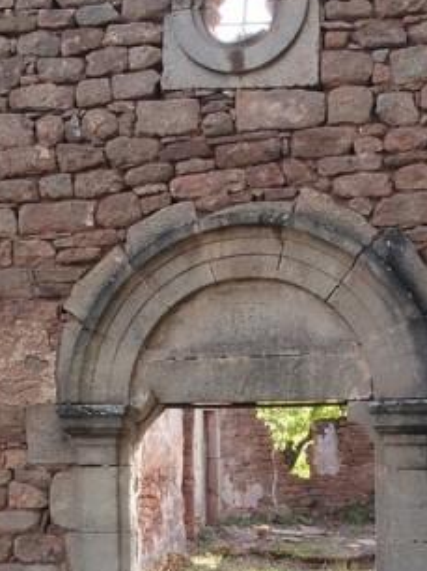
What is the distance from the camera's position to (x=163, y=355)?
16.6 ft

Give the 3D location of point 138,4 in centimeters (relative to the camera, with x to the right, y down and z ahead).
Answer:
(-41, -150, 523)

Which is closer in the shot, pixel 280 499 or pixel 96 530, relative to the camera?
pixel 96 530

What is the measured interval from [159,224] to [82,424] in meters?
1.14

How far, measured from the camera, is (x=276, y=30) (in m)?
5.04

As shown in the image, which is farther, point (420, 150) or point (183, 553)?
point (183, 553)

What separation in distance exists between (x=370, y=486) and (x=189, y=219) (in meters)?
11.1

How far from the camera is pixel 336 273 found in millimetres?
4838

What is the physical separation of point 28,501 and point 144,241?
1.55 meters

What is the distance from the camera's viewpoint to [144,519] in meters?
9.57

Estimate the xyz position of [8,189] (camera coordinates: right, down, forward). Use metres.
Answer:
(-1.14, -0.53, 5.22)

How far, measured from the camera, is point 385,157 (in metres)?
4.86

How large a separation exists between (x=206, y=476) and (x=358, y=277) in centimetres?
927

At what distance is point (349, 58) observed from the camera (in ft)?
16.3

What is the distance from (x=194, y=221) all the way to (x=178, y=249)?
0.17m

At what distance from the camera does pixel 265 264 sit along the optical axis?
16.2 ft

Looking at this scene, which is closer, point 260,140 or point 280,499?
point 260,140

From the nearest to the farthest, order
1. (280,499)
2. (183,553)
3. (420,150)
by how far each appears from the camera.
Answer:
(420,150)
(183,553)
(280,499)

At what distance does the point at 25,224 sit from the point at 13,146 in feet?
1.46

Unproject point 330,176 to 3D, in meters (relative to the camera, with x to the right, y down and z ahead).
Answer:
(0.60, -0.55, 4.90)

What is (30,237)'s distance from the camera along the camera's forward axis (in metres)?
5.17

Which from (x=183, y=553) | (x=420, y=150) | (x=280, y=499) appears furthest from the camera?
(x=280, y=499)

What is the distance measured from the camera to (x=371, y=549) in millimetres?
11188
